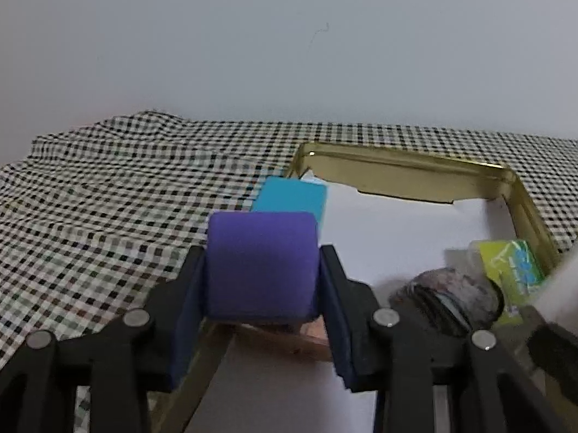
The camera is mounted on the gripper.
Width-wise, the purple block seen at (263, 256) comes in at 3 centimetres.
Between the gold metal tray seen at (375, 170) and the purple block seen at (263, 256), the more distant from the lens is the gold metal tray.
